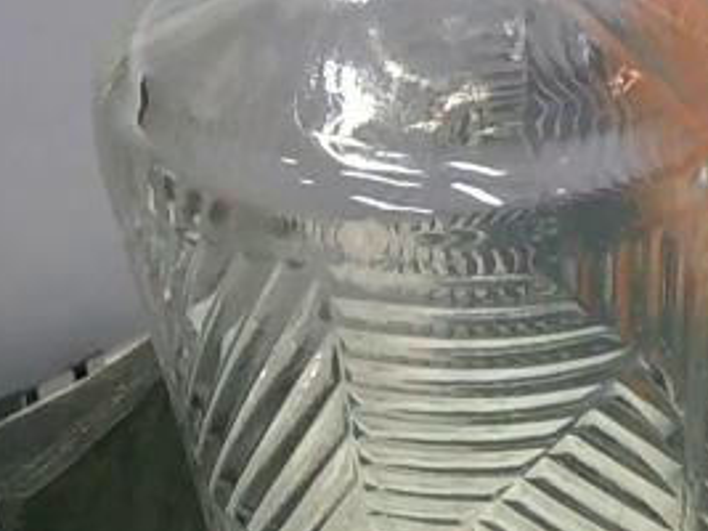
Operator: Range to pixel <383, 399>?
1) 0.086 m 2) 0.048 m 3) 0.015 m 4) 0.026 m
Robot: 1
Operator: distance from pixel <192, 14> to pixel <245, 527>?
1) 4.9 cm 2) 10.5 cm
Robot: 1
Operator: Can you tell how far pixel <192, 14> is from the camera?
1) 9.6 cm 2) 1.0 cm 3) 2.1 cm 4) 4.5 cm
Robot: 1
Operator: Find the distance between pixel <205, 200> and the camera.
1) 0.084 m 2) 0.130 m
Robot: 1
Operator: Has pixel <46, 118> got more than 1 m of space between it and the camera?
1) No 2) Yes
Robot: 1
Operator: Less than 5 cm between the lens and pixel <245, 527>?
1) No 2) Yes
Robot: 1
